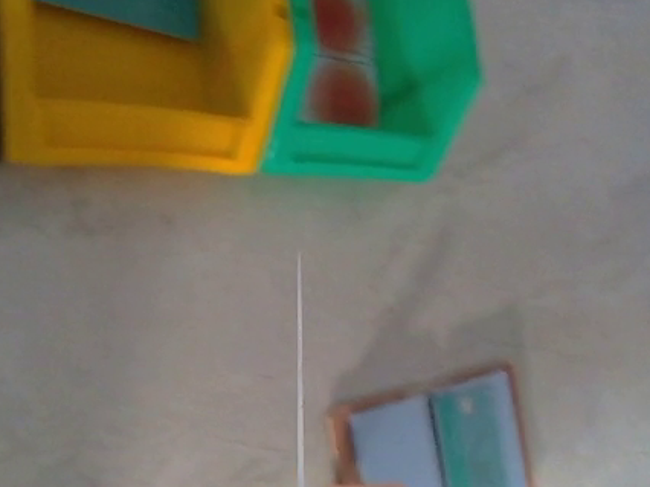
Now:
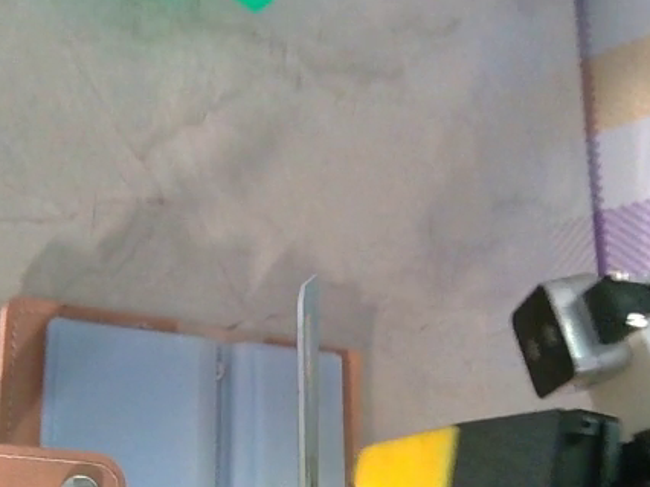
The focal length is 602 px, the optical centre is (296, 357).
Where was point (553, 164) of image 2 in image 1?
out of view
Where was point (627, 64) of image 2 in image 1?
out of view
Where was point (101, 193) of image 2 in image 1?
[361, 320]
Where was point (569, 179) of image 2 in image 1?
out of view
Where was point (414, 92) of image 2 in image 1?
[538, 144]
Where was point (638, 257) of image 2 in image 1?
out of view
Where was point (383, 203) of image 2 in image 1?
[524, 245]
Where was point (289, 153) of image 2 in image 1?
[455, 243]
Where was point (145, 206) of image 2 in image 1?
[383, 318]
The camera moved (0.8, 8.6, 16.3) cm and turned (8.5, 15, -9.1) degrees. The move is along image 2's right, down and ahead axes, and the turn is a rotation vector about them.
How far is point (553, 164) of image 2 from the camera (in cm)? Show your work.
Match in image 1: out of view, so can't triangulate
Depth by eye ~ 50.6 cm
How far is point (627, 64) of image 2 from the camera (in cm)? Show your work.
Match in image 1: out of view, so can't triangulate
Depth by eye ~ 63.3 cm
